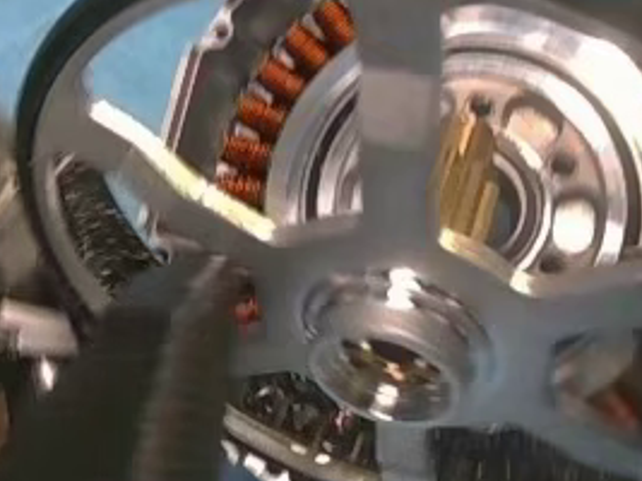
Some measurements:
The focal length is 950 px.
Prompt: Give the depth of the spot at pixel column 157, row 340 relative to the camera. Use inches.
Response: Close to 3.2 inches.

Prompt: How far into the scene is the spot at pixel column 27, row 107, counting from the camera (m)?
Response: Around 0.108 meters.

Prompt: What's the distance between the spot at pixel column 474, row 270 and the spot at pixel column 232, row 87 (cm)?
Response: Around 4.3 centimeters, point to point.

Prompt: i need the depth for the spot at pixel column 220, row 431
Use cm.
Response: Estimated at 8.6 centimeters.

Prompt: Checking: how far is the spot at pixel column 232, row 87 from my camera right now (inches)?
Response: The spot at pixel column 232, row 87 sits about 4.9 inches away.

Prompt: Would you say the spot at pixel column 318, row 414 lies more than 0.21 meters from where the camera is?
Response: No.

